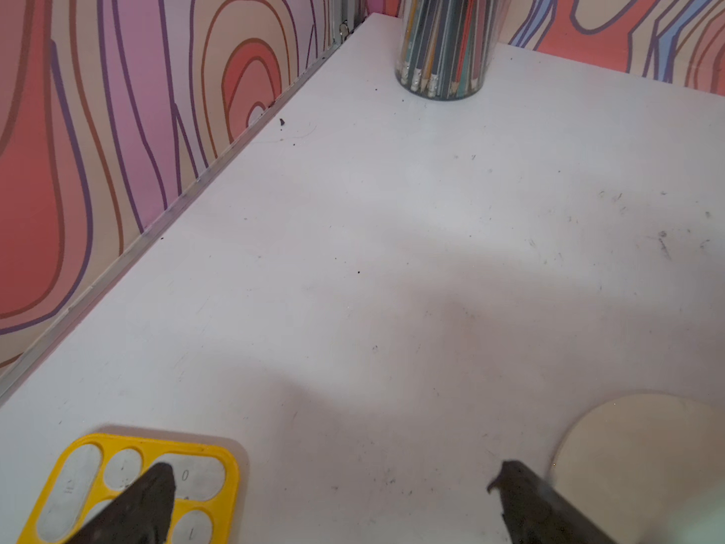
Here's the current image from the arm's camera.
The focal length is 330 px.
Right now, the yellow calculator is 0.123 metres from the gripper tips.
